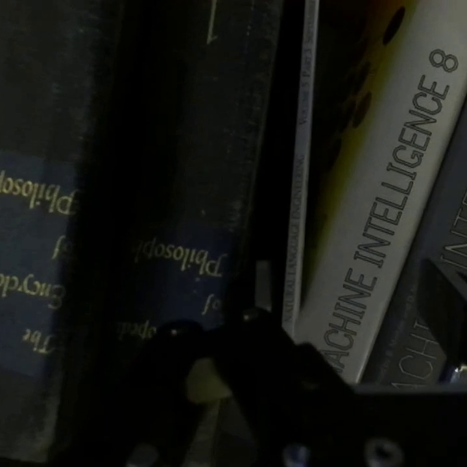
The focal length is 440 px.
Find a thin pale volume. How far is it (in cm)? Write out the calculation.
Pixel: (427, 36)
Endpoints: (335, 159), (428, 193)
Size in the image = √((428 - 335)² + (193 - 159)²) = 99 px
Real size ≈ 5.1 cm
Distance from the camera = focal length × real size / size in the image = 440 × 5.1 / 99 = 22.7 cm
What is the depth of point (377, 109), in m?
0.218
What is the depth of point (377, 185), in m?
0.213
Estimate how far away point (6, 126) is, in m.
0.129
